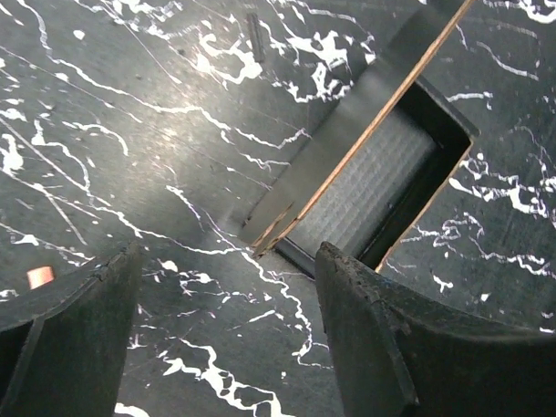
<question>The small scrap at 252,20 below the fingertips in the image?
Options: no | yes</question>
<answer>no</answer>
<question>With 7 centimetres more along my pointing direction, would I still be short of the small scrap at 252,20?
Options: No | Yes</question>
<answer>Yes</answer>
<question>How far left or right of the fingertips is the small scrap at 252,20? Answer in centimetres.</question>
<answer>right by 1.4 centimetres</answer>
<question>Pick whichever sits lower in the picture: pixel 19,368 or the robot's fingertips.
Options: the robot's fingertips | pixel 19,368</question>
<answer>pixel 19,368</answer>
